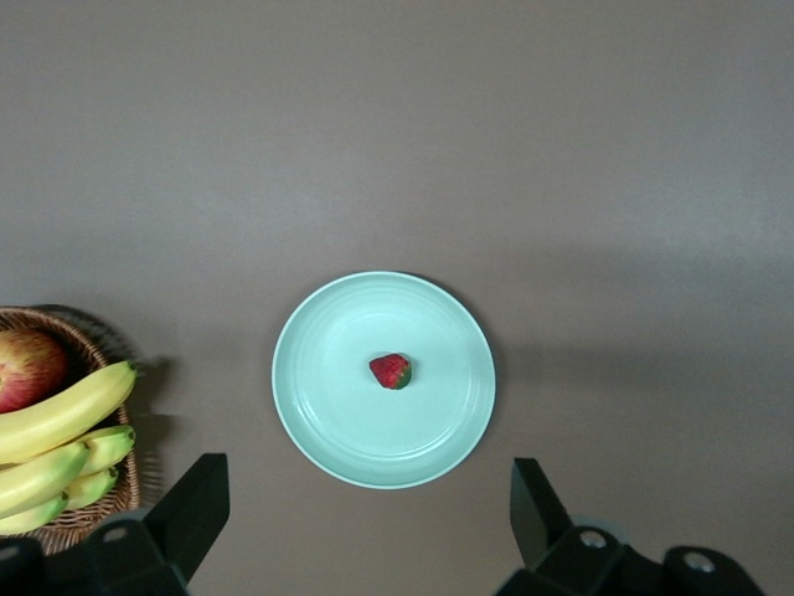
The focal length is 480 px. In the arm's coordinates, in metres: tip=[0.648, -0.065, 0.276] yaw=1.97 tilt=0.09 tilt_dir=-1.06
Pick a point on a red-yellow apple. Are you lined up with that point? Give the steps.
Red-yellow apple: pixel (25, 368)
Going straight down, the gripper lands at: (416, 342)
Offset right in the image ≈ -0.334 m
Offset up in the image ≈ -0.011 m
Image right, in the arm's axes = (cos(yaw), sin(yaw)) = (cos(1.97), sin(1.97)) = (-0.389, 0.921)
Image up, in the arm's axes = (-sin(yaw), cos(yaw)) = (-0.921, -0.389)
Move = offset right × image right + offset up × image up = -0.334 × (-0.389, 0.921) + (-0.011) × (-0.921, -0.389) = (0.140, -0.303) m
Target = tip + move = (0.648, -0.065) + (0.140, -0.303) = (0.788, -0.368) m
Length of the move = √(0.140² + (-0.303)²) = 0.334 m
Lined up (within 0.02 m)? 0.334 ≥ 0.02, so no
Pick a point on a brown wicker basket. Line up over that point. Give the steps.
Brown wicker basket: pixel (113, 503)
Going straight down, the gripper lands at: (416, 342)
Offset right in the image ≈ -0.309 m
Offset up in the image ≈ -0.164 m
Image right, in the arm's axes = (cos(yaw), sin(yaw)) = (cos(1.97), sin(1.97)) = (-0.389, 0.921)
Image up, in the arm's axes = (-sin(yaw), cos(yaw)) = (-0.921, -0.389)
Move = offset right × image right + offset up × image up = -0.309 × (-0.389, 0.921) + (-0.164) × (-0.921, -0.389) = (0.271, -0.221) m
Target = tip + move = (0.648, -0.065) + (0.271, -0.221) = (0.919, -0.286) m
Length of the move = √(0.271² + (-0.221)²) = 0.350 m
Lined up before moving (within 0.02 m)? 0.350 ≥ 0.02, so no
